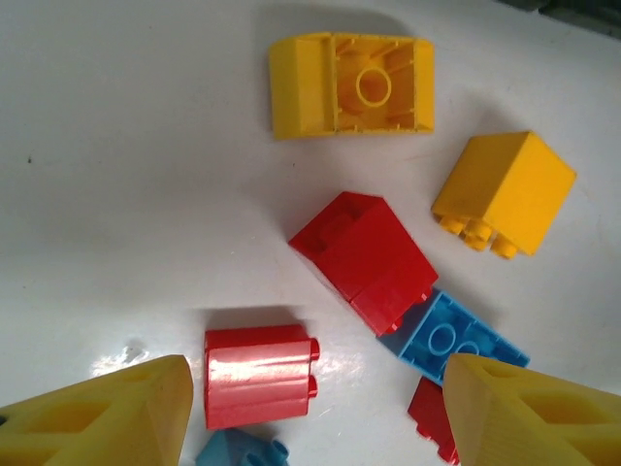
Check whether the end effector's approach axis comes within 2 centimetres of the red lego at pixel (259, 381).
No.
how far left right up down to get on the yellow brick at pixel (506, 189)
Right: 7 centimetres; up: 3 centimetres.
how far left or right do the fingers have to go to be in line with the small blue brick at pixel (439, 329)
Right: 5 centimetres.
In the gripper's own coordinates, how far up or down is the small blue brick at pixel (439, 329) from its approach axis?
Down: 3 centimetres.
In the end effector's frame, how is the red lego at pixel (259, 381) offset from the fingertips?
Left: 2 centimetres; down: 4 centimetres; forward: 3 centimetres.
